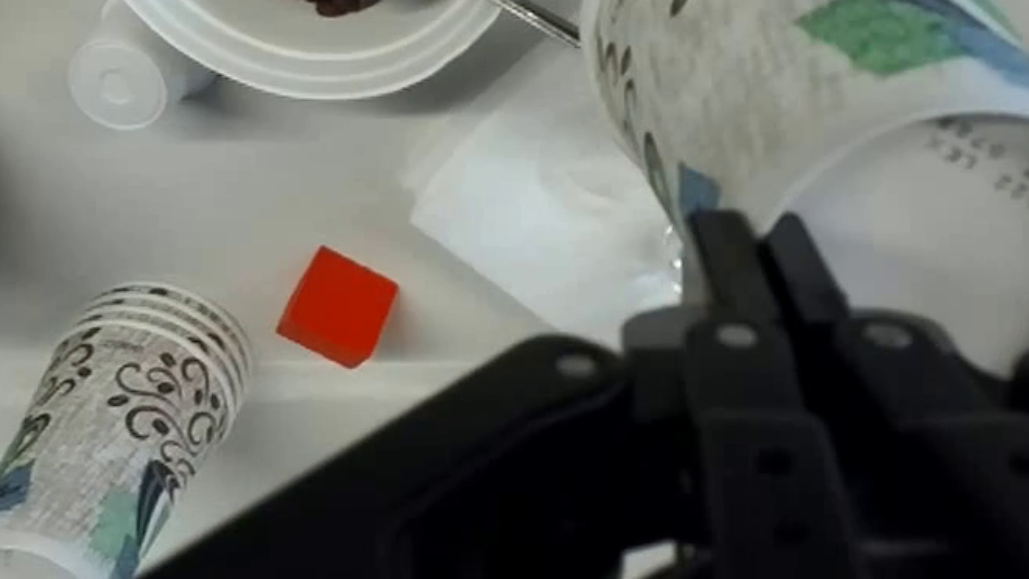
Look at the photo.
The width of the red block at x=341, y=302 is 4.2 cm.
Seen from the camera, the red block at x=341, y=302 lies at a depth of 50.4 cm.
